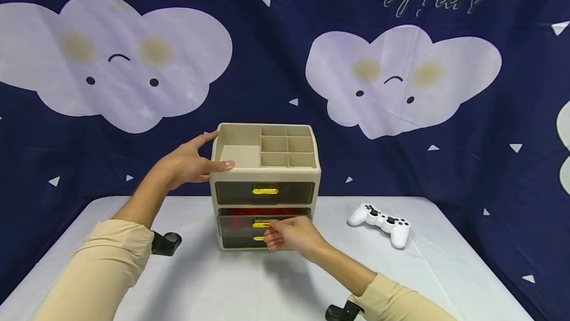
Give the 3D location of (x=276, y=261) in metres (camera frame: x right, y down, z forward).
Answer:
(-0.020, 0.255, 0.599)

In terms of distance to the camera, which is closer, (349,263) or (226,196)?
(349,263)

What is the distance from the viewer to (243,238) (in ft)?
1.940

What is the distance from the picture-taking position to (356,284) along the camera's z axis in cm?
38.2

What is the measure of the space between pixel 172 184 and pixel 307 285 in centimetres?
36.3

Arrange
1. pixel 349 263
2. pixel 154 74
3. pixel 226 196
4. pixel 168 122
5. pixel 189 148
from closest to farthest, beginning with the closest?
pixel 349 263 → pixel 189 148 → pixel 226 196 → pixel 154 74 → pixel 168 122

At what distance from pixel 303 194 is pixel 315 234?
5.78 inches

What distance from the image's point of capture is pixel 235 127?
607 mm

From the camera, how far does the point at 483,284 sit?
1.903 ft

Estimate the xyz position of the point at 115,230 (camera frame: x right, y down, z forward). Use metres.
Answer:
(-0.182, 0.083, 0.287)

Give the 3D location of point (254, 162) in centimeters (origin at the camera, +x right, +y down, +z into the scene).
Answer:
(-6.3, 0.4, 55.5)

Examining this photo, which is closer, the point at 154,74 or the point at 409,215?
the point at 154,74

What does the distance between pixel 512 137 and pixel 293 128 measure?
0.463 m

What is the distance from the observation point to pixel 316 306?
510 mm

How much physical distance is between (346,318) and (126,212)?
13.45 inches

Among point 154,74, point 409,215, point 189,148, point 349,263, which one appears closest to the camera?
point 349,263

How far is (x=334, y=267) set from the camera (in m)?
0.405

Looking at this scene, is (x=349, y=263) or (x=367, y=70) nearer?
(x=349, y=263)

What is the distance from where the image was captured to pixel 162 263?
1.926 feet

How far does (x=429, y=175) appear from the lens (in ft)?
2.496

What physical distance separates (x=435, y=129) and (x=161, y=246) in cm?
67.2

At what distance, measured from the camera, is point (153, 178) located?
14.55 inches

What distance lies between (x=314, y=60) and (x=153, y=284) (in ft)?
2.017
